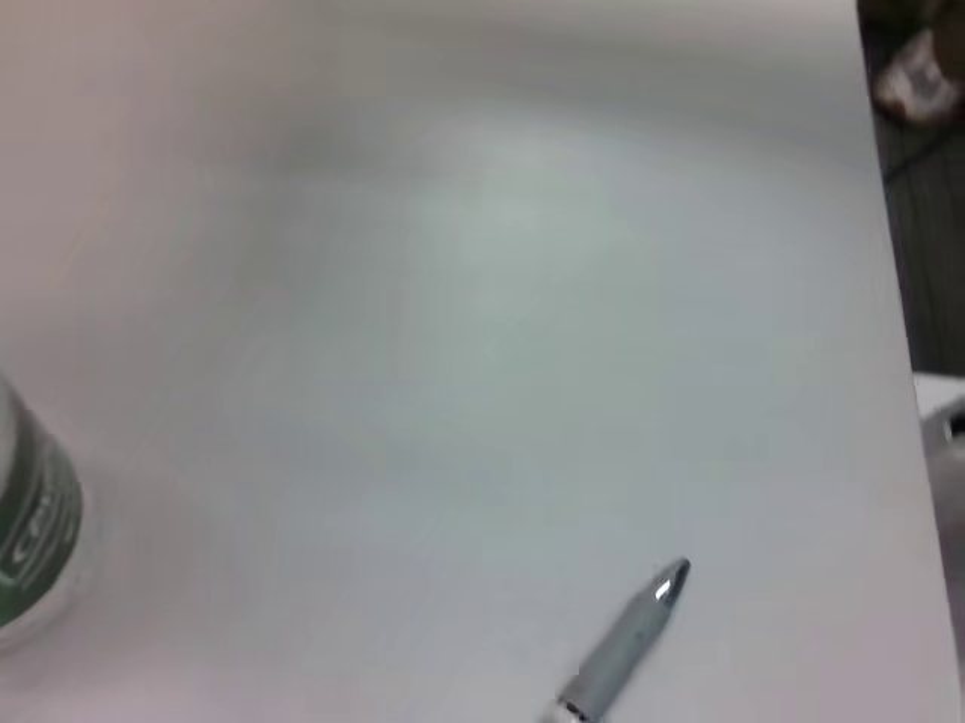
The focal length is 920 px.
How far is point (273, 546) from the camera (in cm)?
26.2
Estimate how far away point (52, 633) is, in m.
0.246
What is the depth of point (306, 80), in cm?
33.0
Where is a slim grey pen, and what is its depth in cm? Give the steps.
Location: (588, 696)
Opposite edges: (607, 635), (639, 660)
Span in pixels = √((639 - 607)² + (660 - 635)²) = 41 px
Actual span ≈ 1.1 cm
Depth = focal length · actual span / span in pixels = 920 · 1.1 / 41 = 24.7 cm
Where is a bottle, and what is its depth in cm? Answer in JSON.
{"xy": [45, 505], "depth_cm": 20.9}
